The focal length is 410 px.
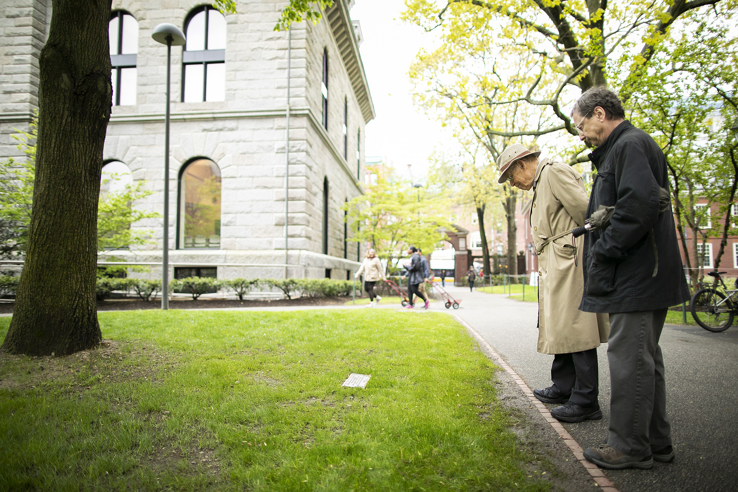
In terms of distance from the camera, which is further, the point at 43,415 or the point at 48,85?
the point at 48,85

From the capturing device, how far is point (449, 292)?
28.3m

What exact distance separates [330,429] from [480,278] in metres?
36.7

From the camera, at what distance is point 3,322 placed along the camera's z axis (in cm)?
657

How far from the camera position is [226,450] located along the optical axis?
8.72ft

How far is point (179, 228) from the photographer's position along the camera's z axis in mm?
14977

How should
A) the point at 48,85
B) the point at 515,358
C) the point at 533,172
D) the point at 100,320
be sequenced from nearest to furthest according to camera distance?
the point at 533,172 < the point at 48,85 < the point at 515,358 < the point at 100,320

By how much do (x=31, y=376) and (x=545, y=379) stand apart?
5118 mm

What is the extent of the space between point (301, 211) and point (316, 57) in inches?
264

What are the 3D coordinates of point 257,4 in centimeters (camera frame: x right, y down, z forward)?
(-408, -885, 1511)

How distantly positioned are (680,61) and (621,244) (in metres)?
11.7

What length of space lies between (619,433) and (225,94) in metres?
15.9

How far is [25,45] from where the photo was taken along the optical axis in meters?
15.1

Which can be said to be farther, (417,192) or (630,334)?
(417,192)

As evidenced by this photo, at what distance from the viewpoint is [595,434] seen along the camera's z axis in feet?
9.84

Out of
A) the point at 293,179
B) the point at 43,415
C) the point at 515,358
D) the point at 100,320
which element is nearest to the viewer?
the point at 43,415

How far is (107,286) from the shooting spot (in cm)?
1159

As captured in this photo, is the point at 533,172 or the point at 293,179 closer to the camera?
the point at 533,172

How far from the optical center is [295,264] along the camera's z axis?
46.3ft

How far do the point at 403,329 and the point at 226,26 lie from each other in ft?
45.6

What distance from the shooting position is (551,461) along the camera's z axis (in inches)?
102

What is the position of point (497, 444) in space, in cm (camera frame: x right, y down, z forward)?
(86, 133, 276)

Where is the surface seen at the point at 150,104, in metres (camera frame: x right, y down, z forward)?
(-8.12, -5.26, 15.36)
